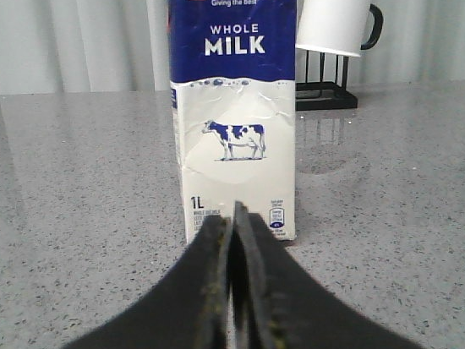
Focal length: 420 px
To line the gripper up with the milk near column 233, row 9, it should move 0.4 cm to the right and 6.2 cm up.
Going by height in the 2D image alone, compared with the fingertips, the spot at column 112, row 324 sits lower.
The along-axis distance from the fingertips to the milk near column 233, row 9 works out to 15.3 cm.
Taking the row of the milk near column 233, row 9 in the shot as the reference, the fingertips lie below it.
